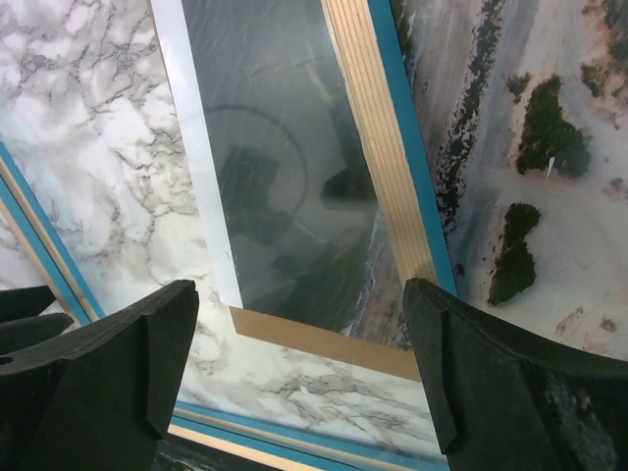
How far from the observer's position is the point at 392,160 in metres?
0.144

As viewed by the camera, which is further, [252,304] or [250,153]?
[252,304]

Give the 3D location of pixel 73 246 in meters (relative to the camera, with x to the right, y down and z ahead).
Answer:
(-0.203, 0.008, 0.318)

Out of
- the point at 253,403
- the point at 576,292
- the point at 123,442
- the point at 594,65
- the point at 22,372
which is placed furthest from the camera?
the point at 253,403

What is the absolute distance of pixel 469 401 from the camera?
9.1 centimetres

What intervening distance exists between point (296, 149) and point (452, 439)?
12.3cm

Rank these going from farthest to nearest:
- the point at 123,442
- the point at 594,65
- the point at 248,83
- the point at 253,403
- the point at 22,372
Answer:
1. the point at 253,403
2. the point at 248,83
3. the point at 594,65
4. the point at 123,442
5. the point at 22,372

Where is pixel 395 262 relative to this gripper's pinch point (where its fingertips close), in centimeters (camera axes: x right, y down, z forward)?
(4.0, -0.9, 1.6)

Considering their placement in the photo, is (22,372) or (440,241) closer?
(22,372)

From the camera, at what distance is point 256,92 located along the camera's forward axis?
16.6 centimetres

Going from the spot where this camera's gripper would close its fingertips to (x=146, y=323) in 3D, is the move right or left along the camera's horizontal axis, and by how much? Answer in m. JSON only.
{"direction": "left", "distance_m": 0.040}

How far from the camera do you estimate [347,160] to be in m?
0.157

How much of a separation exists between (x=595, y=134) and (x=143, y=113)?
208 mm

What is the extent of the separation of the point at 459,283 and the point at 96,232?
0.262 metres

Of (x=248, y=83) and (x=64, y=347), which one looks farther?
(x=248, y=83)

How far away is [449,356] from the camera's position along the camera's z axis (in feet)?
0.339

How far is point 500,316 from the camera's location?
6.40 inches

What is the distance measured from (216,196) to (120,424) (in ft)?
0.450

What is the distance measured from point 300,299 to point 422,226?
9.0cm

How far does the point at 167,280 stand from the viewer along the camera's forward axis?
0.901 ft

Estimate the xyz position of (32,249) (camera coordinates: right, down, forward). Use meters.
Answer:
(-0.242, 0.010, 0.325)

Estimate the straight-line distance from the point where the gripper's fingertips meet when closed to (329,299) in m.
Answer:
0.055

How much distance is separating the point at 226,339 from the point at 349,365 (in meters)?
0.097

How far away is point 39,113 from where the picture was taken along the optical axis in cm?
25.6

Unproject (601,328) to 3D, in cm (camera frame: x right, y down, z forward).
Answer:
(10.9, 3.5, 14.6)

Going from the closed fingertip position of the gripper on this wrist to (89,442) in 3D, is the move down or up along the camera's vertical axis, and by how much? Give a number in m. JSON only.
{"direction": "down", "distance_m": 0.023}

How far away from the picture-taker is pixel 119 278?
12.02 inches
